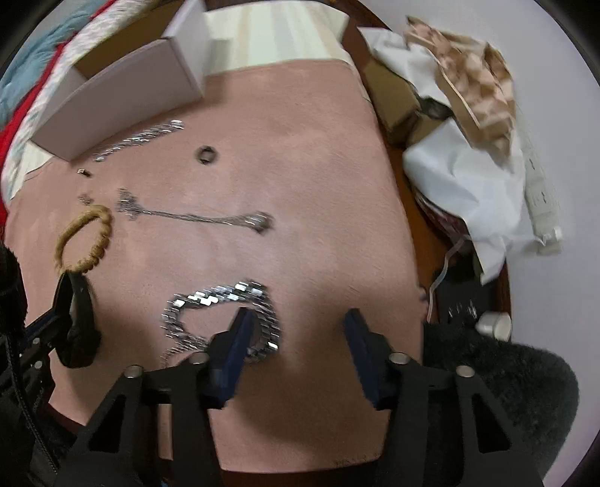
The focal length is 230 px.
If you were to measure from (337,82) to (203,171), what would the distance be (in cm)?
12.5

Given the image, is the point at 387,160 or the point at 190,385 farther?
the point at 387,160

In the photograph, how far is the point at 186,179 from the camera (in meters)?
0.134

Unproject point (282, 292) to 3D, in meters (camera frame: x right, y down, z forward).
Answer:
(-0.009, 0.021, 0.125)

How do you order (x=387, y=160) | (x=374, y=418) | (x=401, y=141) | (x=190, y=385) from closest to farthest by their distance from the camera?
(x=190, y=385) → (x=374, y=418) → (x=387, y=160) → (x=401, y=141)

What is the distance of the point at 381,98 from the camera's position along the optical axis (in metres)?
0.513

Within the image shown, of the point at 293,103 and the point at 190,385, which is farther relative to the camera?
the point at 293,103

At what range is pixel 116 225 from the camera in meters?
0.130

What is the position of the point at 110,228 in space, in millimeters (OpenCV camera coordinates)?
(-140, -20, 130)

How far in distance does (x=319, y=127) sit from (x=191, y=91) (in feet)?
0.345

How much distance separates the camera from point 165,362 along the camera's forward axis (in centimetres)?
11.9

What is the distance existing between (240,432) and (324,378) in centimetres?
6.8

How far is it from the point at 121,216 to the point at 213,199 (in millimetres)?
77

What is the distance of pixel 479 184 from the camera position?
0.400m

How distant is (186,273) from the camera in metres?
0.126

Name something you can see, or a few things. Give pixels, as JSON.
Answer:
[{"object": "silver curb-chain bracelet", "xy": [221, 304]}]

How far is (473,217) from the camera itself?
380 millimetres

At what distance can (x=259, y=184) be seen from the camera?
0.436 ft
